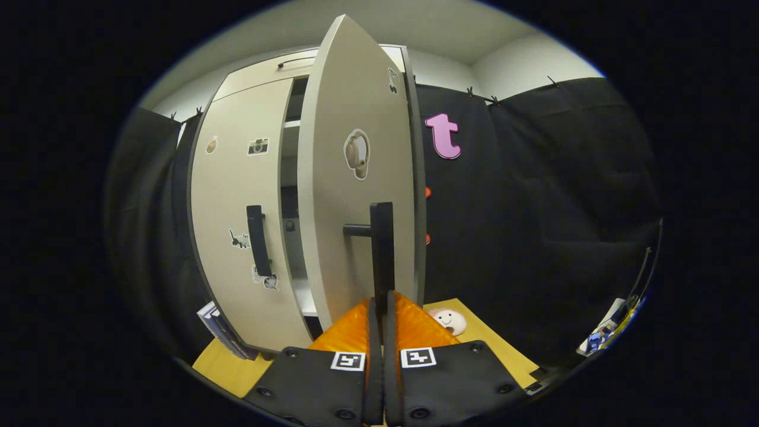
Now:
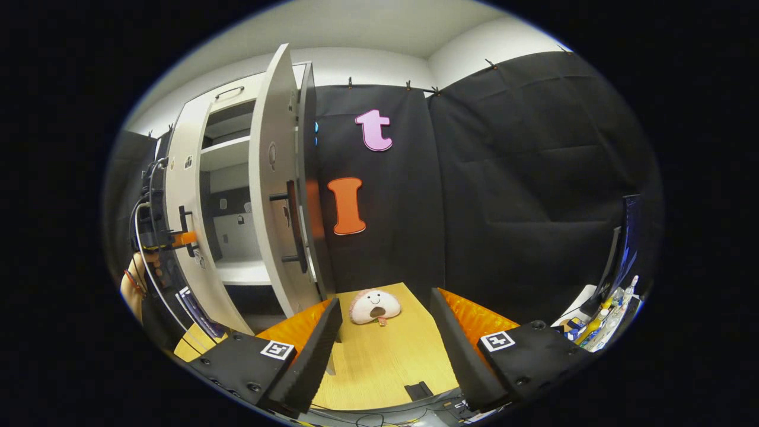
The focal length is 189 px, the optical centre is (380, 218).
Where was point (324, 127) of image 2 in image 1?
hidden
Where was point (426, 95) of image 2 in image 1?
[486, 104]
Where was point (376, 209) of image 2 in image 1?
[443, 221]
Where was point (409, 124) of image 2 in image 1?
[475, 133]
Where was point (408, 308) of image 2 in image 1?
[469, 326]
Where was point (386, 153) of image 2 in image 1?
[455, 162]
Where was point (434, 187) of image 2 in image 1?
[496, 201]
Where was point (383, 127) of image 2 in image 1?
[452, 133]
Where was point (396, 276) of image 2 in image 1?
[452, 292]
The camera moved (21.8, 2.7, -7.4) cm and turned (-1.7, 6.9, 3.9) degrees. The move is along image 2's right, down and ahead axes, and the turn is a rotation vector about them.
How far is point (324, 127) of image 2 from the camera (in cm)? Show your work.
In image 1: hidden, so can't triangulate
Depth ≈ 84.0 cm
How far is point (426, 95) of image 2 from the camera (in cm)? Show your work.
In image 1: (486, 104)
Lens distortion: too large to triangulate
Depth ≈ 102.8 cm
